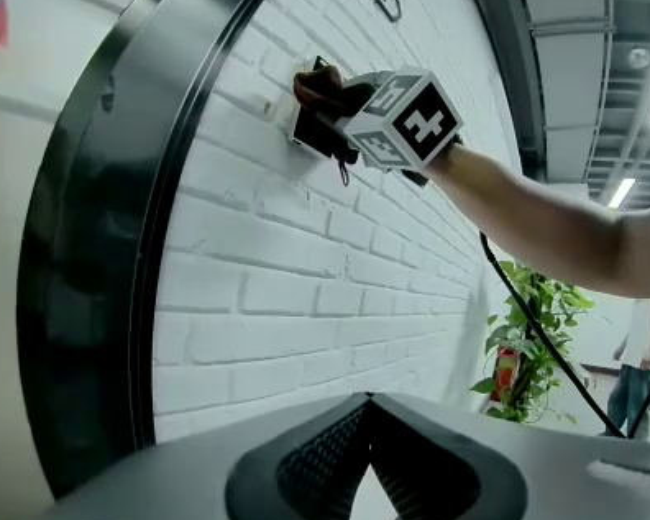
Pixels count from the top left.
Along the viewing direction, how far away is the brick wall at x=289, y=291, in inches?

14.5

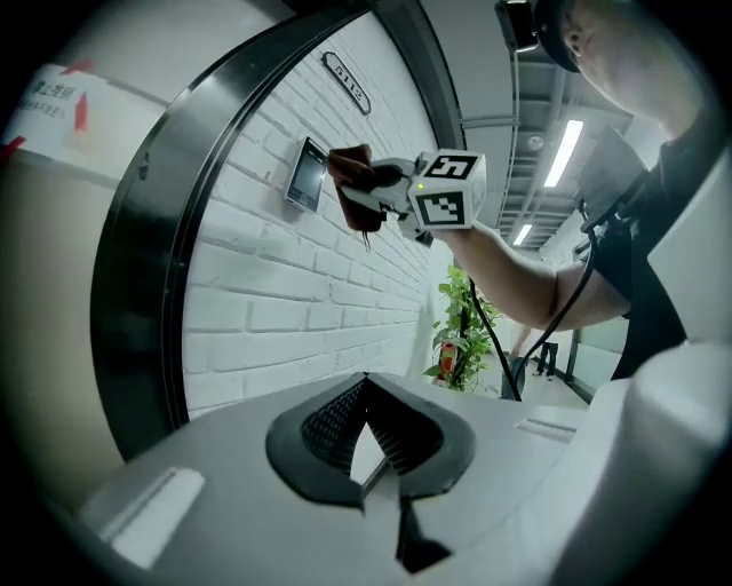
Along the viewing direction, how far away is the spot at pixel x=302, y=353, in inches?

14.0

